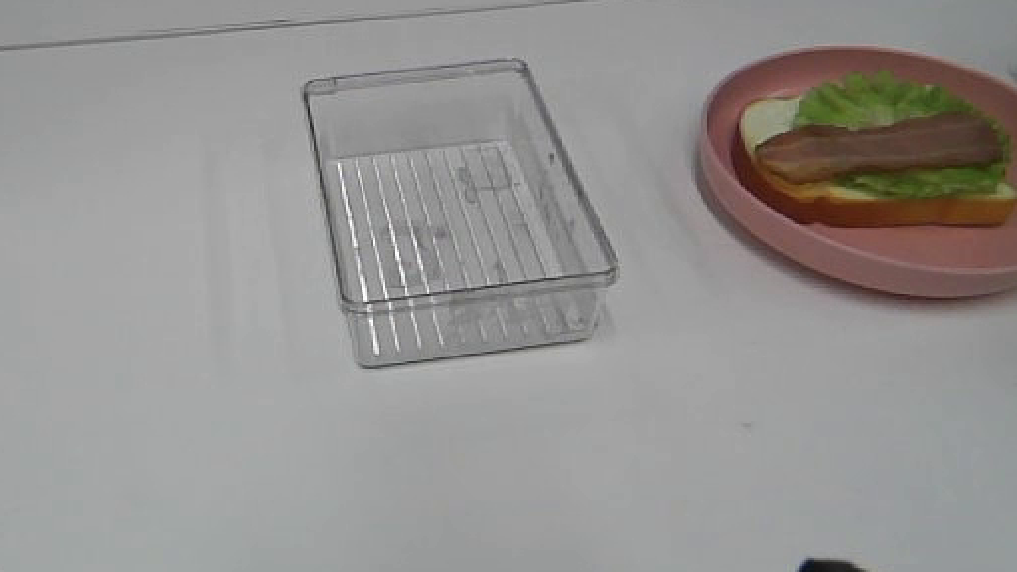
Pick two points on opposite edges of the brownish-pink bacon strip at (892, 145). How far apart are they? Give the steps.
Physical size ~ 13.0 cm
Endpoints: (760, 158), (995, 135)
Size in the image = sqrt((995 - 760)**2 + (158 - 135)**2) = 236 px
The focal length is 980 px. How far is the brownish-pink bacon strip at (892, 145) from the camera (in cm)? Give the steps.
Depth = focal length * physical size / size in the image = 980 * 13.0 / 236 = 54.0 cm
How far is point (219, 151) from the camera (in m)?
0.604
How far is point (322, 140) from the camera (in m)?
0.590
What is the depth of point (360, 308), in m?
0.456
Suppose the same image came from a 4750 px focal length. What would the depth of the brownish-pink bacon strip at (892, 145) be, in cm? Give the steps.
Depth = focal length * physical size / size in the image = 4750 * 13.0 / 236 = 261.7 cm
